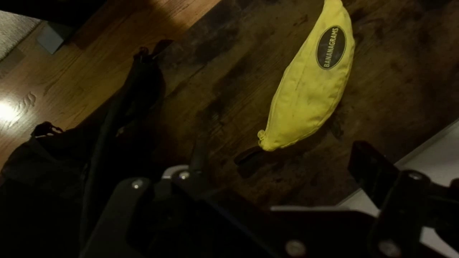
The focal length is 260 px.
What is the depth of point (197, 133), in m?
0.387
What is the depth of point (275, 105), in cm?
34.8
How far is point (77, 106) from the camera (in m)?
1.136
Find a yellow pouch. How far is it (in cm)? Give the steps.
Location: (308, 94)
Opposite edges: (286, 68), (342, 92)
Apparent size = √((342 - 286)² + (92 - 68)²) = 61 px
True size ≈ 7.6 cm
Depth = focal length · true size / apparent size = 260 · 7.6 / 61 = 32.4 cm
